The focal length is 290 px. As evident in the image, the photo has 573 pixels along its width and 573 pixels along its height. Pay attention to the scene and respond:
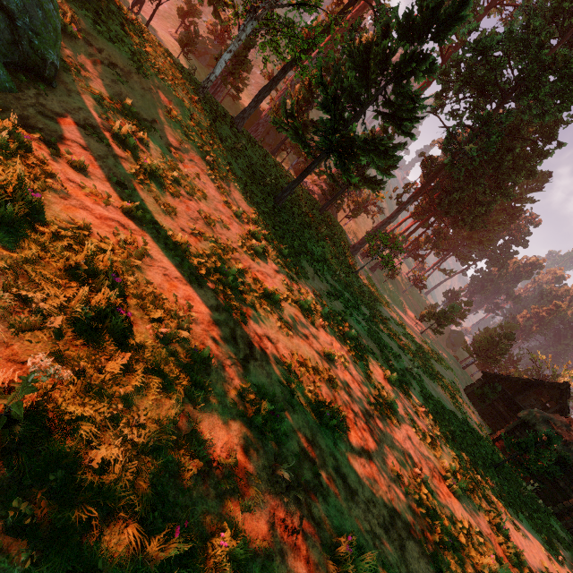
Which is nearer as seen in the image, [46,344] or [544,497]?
[46,344]

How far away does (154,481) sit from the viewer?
2.73 metres

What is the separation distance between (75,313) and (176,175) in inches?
320

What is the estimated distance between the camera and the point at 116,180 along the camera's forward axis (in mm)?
7285

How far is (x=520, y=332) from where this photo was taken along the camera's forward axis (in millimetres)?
75125

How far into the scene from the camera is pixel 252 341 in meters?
6.66

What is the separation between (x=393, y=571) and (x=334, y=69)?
64.4 ft

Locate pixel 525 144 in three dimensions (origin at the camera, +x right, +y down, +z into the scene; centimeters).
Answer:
(2787, -1658, 3347)

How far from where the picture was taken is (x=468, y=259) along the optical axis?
6381 centimetres

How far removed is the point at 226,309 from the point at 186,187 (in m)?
5.97

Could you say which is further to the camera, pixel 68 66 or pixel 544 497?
pixel 544 497

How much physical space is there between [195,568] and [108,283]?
3.27m

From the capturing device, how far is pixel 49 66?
7.48 metres

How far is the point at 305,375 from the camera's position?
300 inches

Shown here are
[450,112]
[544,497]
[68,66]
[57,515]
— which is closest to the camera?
[57,515]

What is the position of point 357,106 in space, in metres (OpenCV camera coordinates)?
(4.18, -10.60, 16.83)

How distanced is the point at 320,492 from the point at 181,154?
501 inches

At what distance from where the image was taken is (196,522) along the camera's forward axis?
282cm

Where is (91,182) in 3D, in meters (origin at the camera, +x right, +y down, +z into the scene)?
(-4.40, -2.36, 6.47)

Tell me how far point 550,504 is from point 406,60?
1131 inches

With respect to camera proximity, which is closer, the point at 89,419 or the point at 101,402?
the point at 89,419

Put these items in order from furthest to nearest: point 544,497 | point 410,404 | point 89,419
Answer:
point 544,497
point 410,404
point 89,419

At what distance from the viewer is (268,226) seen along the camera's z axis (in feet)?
51.0
